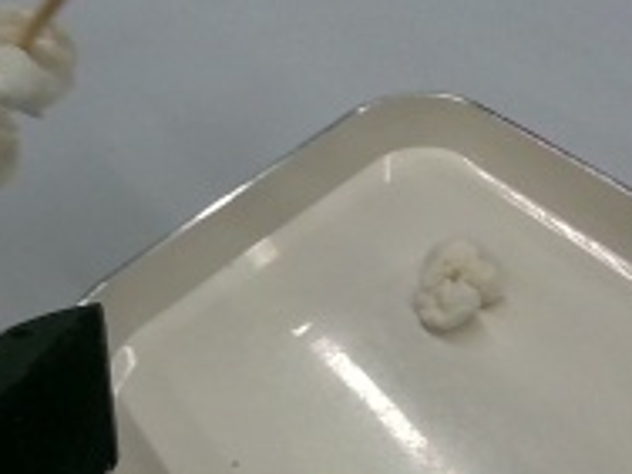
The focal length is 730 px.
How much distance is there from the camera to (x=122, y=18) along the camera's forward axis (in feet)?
1.199

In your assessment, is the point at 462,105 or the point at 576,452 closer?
the point at 576,452

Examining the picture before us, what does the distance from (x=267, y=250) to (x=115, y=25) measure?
184mm

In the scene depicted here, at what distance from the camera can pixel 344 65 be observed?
29.4 centimetres

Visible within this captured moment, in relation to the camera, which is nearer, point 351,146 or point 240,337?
point 240,337

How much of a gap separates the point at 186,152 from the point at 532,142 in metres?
0.132

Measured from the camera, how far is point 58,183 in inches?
11.33

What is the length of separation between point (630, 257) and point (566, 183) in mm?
28

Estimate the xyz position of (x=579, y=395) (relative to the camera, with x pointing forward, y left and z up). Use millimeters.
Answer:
(172, -64, -38)

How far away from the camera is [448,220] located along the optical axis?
221 mm

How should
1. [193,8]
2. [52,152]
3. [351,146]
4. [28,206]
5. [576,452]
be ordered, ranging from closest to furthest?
[576,452]
[351,146]
[28,206]
[52,152]
[193,8]

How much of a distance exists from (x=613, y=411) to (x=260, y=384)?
91 mm

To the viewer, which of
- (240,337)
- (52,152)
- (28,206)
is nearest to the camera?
(240,337)

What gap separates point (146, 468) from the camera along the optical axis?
7.48 inches

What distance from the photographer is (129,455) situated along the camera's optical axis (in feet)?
0.637

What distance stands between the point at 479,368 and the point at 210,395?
0.073 metres

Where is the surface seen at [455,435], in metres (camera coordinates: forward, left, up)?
(0.173, -0.034, -0.048)

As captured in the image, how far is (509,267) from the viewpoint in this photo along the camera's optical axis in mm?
204

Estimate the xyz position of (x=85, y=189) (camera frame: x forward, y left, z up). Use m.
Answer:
(0.280, 0.085, 0.017)

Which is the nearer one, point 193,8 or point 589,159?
point 589,159

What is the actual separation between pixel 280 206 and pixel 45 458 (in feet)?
0.543

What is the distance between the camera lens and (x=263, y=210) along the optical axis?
0.234 m

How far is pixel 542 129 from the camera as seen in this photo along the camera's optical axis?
24.2 centimetres
